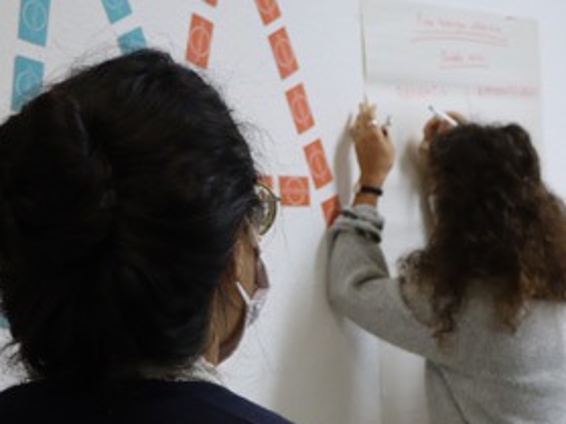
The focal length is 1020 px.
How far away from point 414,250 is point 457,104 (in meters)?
0.34

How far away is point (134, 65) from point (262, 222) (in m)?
0.19

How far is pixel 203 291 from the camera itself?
831mm

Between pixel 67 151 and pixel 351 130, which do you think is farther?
pixel 351 130

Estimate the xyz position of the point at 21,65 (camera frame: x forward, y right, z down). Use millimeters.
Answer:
(1523, -373, -209)

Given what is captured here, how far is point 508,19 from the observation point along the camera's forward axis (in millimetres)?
2165

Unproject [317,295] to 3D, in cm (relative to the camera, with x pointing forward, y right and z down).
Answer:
(186, 6, 15)

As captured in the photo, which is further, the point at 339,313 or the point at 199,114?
the point at 339,313

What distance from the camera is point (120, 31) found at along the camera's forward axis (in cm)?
163

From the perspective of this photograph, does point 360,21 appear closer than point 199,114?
No

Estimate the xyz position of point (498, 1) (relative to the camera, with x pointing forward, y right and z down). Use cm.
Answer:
(216, 46, -45)

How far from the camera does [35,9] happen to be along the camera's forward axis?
5.05 ft

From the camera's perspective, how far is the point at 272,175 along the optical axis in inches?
71.0

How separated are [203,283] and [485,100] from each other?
1399 mm

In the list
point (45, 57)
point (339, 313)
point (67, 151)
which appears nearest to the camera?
point (67, 151)

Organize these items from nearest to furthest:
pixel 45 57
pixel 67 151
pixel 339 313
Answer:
pixel 67 151 < pixel 45 57 < pixel 339 313

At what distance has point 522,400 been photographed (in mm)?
1743

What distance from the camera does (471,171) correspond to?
5.94 feet

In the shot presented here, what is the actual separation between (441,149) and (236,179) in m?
1.07

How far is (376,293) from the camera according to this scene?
5.87ft

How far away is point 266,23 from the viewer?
1801 mm

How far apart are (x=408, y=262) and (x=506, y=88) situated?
21.2 inches

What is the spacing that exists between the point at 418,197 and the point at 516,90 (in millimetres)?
354
